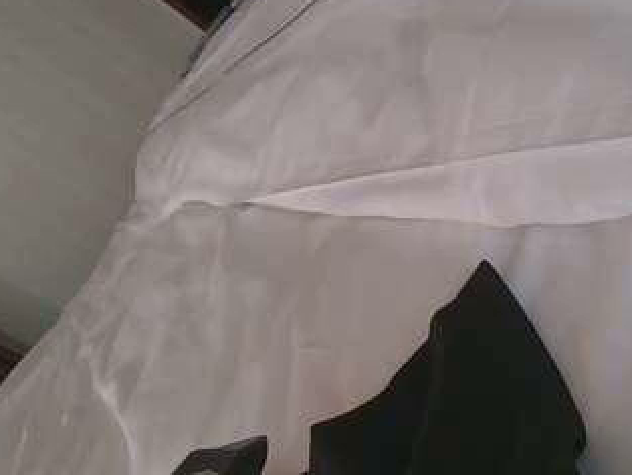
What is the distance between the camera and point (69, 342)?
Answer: approx. 125.8 centimetres
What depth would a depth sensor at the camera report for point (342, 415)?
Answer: approx. 36.4 centimetres
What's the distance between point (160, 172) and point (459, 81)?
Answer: approx. 78.5 centimetres
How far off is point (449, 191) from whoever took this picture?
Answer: approx. 37.9 centimetres
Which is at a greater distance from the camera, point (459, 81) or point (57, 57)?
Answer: point (57, 57)
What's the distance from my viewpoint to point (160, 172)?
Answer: approx. 111.7 centimetres
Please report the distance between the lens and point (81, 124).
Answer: approx. 346.7 centimetres
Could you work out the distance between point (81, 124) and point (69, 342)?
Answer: approx. 237.2 centimetres
